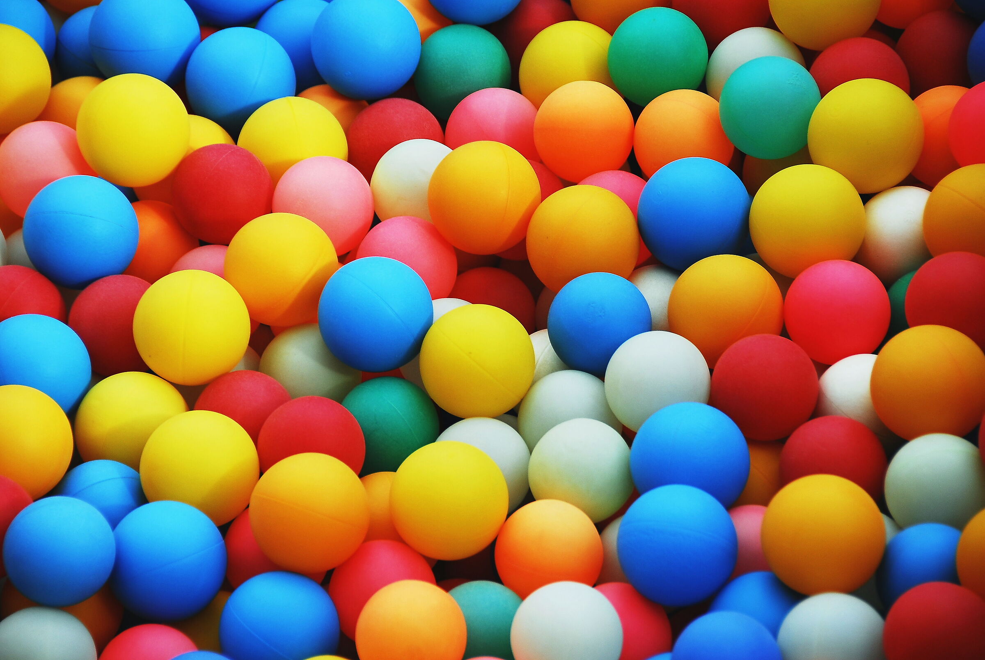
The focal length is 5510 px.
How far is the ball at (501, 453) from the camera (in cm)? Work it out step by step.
Endpoints: (445, 429), (522, 500)
Actual size ≈ 6.6 cm
Apparent size = √((522 - 445)² + (500 - 429)²) = 105 px
Depth = focal length · actual size / apparent size = 5510 · 6.6 / 105 = 346.3 cm
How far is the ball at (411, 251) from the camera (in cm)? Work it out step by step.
Endpoints: (367, 233), (456, 278)
Actual size ≈ 6.4 cm
Apparent size = √((456 - 367)² + (278 - 233)²) = 100 px
Depth = focal length · actual size / apparent size = 5510 · 6.4 / 100 = 352.6 cm
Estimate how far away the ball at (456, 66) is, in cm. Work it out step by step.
Endpoints: (417, 91), (503, 46)
Actual size ≈ 6.5 cm
Apparent size = √((503 - 417)² + (91 - 46)²) = 97 px
Depth = focal length · actual size / apparent size = 5510 · 6.5 / 97 = 369.2 cm
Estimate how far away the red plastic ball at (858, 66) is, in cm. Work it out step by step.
Endpoints: (810, 70), (906, 68)
Actual size ≈ 6.2 cm
Apparent size = √((906 - 810)² + (70 - 68)²) = 96 px
Depth = focal length · actual size / apparent size = 5510 · 6.2 / 96 = 355.9 cm
